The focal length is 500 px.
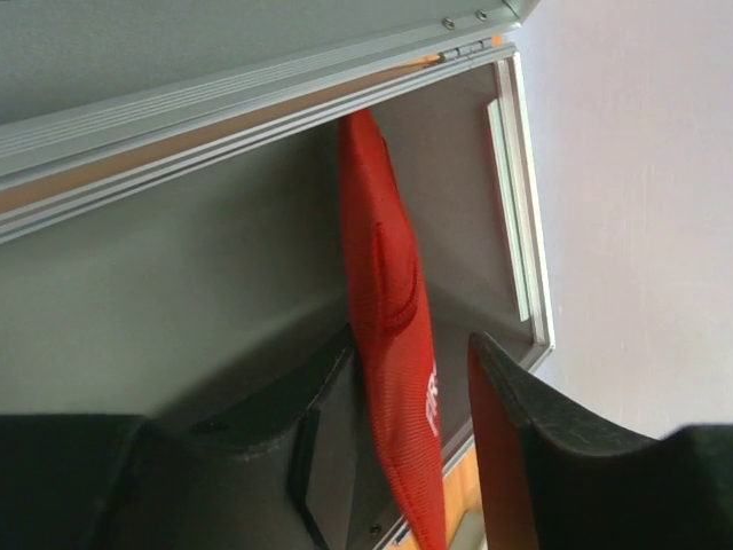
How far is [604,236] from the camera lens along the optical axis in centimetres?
41.2

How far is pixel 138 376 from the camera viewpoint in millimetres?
234

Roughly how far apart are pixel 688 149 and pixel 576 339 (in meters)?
0.202

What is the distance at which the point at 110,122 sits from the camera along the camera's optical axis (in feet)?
0.348

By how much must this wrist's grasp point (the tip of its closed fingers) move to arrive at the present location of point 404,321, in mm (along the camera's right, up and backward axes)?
(-5, 8, 19)

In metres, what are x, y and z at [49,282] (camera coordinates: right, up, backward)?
(-0.124, -0.003, -0.207)

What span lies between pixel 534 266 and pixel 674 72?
21.5cm

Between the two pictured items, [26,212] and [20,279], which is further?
[20,279]

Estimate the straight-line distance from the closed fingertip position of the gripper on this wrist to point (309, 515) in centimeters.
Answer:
7.6

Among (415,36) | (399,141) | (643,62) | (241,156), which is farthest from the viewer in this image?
(643,62)

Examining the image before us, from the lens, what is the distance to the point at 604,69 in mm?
368

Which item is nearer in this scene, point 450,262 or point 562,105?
point 450,262

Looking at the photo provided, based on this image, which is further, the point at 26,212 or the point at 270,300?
the point at 270,300

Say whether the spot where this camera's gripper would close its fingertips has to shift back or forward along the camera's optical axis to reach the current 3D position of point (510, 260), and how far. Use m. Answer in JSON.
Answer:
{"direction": "forward", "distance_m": 0.096}

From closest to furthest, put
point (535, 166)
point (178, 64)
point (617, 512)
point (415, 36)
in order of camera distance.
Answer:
point (617, 512) → point (178, 64) → point (415, 36) → point (535, 166)

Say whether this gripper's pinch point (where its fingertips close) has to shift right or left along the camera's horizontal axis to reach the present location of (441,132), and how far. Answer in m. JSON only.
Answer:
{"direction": "right", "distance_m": 0.023}

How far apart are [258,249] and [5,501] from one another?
236mm

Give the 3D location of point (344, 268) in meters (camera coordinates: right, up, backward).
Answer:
(-0.013, 0.004, -0.305)

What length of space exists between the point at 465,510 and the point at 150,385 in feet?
1.064

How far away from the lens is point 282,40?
0.136 m

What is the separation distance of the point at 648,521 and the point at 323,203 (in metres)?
0.263

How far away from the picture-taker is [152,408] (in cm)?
24.1

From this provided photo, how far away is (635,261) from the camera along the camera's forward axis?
39.9cm

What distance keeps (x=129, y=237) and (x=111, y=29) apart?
12.4cm

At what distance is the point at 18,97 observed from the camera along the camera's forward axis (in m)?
0.100

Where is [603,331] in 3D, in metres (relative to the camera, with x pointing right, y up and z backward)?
(0.222, -0.053, -0.442)

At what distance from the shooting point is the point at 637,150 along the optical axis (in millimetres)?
370
